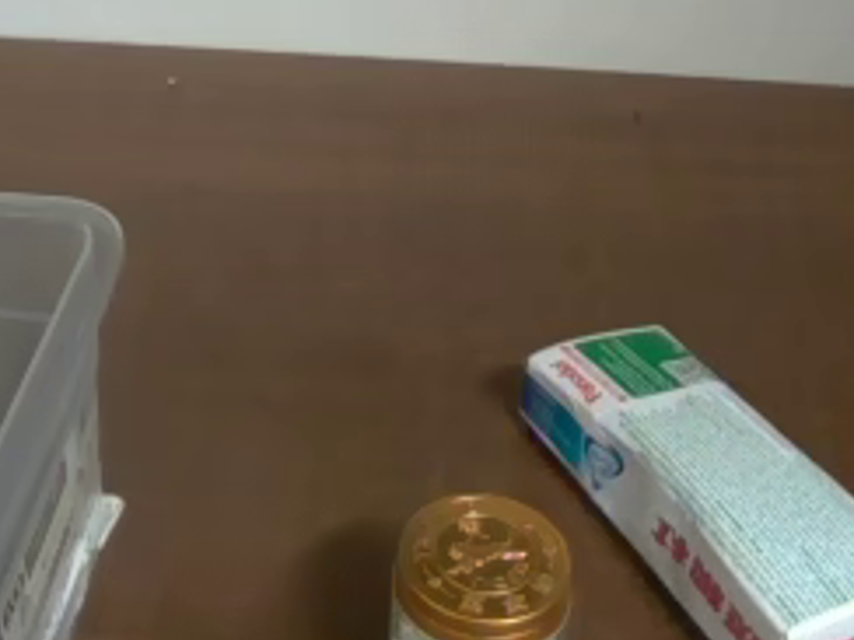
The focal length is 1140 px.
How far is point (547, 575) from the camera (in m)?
0.25
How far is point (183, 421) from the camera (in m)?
0.36
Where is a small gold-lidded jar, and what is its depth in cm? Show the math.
Location: (481, 568)
Edge pixels: (394, 625), (562, 633)
Span in pixels = sqrt((562 - 394)**2 + (633 - 625)**2) = 168 px
Actual span ~ 3.7 cm
Depth = focal length * actual span / span in pixels = 1140 * 3.7 / 168 = 25.1 cm
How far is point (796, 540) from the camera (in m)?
0.29
